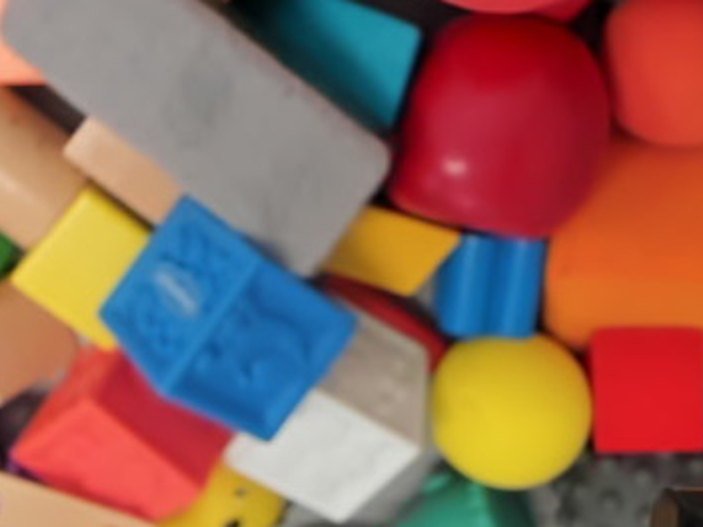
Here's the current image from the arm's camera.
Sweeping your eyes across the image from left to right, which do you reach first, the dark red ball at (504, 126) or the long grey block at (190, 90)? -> the long grey block
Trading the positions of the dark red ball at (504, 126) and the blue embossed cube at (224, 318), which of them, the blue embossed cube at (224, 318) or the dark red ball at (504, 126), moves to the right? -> the blue embossed cube
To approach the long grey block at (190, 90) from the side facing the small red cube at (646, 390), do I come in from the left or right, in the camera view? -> right
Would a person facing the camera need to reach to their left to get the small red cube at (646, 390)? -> yes
